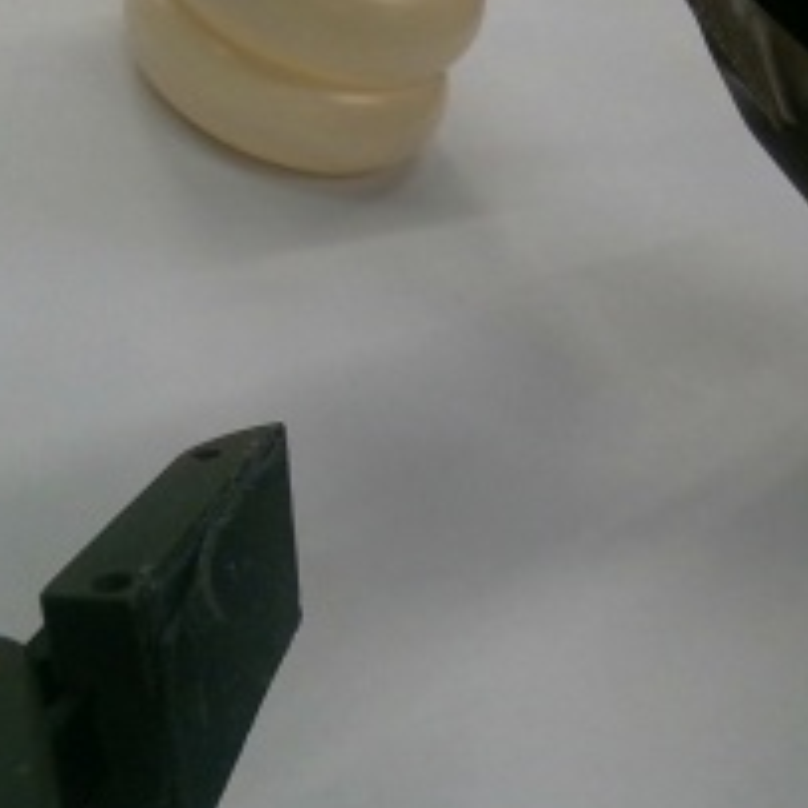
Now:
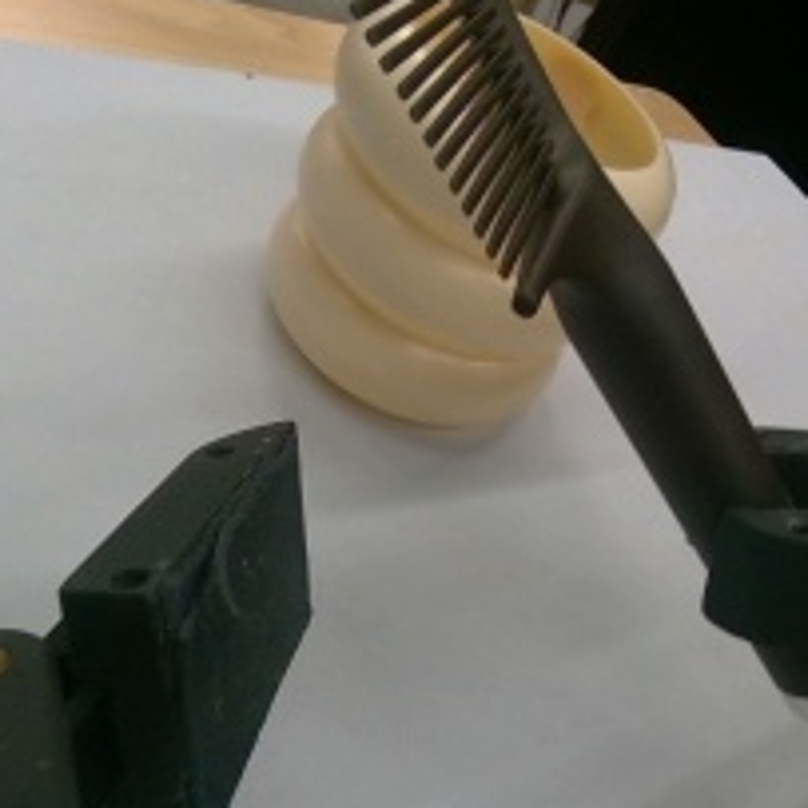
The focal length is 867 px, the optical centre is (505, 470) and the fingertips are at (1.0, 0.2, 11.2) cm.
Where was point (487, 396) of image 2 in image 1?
[397, 131]
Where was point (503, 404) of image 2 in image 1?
[413, 136]
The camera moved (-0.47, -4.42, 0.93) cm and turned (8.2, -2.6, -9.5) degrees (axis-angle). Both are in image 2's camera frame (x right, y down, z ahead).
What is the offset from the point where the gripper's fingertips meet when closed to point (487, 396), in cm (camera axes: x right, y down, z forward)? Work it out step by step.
Same point in image 1: (397, 131)
Lens distortion: small
With the camera's turn undone = (397, 131) rotated by (-8.2, 2.6, 9.5) degrees = (485, 259)
Parallax in y = 259 − 396 = -137 px
Pixels from centre = 259 − 470 = -211 px
Depth = (focal length × move down − pixels from centre × move ahead) ÷ parallax = (867 × (-4.42) − (-211) × 0.93) ÷ (-137) = (-3832.14 − (-196.23)) ÷ (-137) = -3635.91 ÷ (-137) = 26.5 cm
Right of the camera = (x − centre x) × depth ÷ focal length = (487 − 505) × 26.5 ÷ 867 = -0.6 cm
Down from the camera = (y − centre y) × depth ÷ focal length = (396 − 470) × 26.5 ÷ 867 = -2.3 cm
From the fingertips = (right, down, depth) − fingertips = (-0.6, -2.3, 26.5) − (1.0, 0.2, 11.2) = (-1.6, -2.5, 15.3) cm
Between the fingers? no
